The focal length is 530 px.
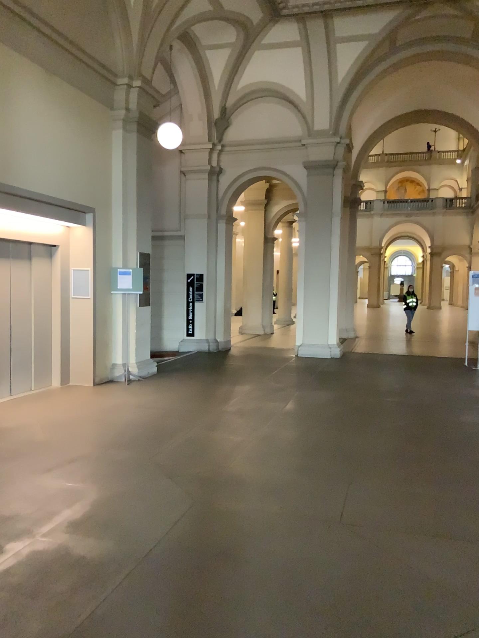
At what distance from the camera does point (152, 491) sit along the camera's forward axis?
3916 millimetres

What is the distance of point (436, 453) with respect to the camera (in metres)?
4.82

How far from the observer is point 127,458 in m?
4.55

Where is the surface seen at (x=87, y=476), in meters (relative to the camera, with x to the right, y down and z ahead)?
(-1.18, 1.29, 4.15)

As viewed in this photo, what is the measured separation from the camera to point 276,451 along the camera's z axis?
15.9 feet

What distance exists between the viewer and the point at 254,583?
2766mm

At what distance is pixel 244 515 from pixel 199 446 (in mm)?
1458

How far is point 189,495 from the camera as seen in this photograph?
12.6 ft

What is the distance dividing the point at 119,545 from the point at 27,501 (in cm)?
95

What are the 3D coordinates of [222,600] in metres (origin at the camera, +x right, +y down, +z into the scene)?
(-0.08, 1.43, 2.62)

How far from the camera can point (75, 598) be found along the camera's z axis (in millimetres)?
2604

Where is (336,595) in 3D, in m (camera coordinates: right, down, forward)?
(0.50, 1.43, 2.67)

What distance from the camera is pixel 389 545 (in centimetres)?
319

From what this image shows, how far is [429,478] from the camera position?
4.27 meters
